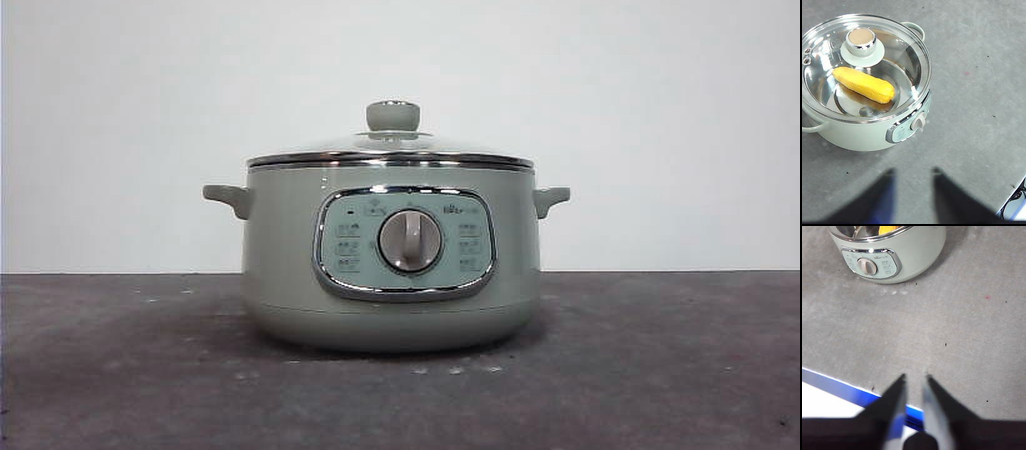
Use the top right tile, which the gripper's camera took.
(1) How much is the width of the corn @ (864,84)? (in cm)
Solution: ~4.2 cm
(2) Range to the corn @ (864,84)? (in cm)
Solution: ~45.6 cm
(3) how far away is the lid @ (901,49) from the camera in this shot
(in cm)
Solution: ~48.4 cm
